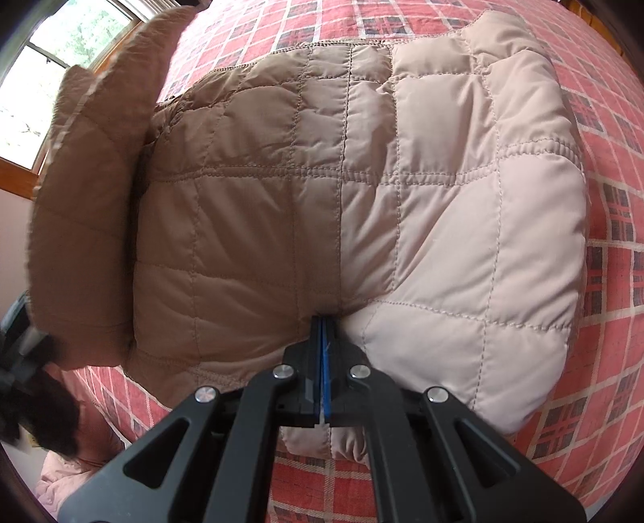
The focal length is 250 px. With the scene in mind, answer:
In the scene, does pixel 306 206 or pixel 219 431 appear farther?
pixel 306 206

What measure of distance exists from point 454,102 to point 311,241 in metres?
0.13

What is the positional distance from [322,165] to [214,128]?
95mm

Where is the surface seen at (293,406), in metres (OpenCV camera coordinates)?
(-0.010, 0.046, 0.071)

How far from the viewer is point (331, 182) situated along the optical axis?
0.14 m

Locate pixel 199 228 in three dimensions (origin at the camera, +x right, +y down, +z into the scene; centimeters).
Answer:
(-8.4, -2.4, 15.1)

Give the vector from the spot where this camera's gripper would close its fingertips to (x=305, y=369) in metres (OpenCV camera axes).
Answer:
(-0.008, 0.004, -0.041)

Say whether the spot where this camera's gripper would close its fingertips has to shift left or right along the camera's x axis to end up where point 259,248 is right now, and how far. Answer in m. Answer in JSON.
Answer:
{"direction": "left", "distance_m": 0.041}

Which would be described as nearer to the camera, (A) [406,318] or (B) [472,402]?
(B) [472,402]

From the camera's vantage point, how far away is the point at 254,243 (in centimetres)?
14.8

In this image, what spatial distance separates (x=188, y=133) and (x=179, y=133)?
1.1 cm

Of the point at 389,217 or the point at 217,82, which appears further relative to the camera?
the point at 217,82

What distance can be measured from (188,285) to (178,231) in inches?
1.53

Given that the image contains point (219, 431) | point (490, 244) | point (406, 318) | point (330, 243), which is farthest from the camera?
point (330, 243)

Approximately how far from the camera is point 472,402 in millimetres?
74

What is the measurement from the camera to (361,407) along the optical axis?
0.235 ft

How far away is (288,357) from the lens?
97mm

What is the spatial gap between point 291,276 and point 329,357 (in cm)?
6.5

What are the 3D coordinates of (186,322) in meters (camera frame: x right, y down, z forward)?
(-0.095, 0.040, 0.150)

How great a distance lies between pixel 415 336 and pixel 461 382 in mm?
32

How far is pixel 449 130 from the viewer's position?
0.392ft

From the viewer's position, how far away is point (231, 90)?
0.550 feet

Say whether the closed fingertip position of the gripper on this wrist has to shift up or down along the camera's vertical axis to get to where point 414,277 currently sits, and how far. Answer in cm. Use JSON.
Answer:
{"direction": "up", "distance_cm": 2.9}

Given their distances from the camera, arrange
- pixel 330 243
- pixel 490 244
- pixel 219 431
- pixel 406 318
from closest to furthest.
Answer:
1. pixel 219 431
2. pixel 490 244
3. pixel 406 318
4. pixel 330 243

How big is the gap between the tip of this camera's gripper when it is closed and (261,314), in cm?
4.4

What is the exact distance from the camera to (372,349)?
0.12m

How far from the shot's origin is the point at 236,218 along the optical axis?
0.15 m
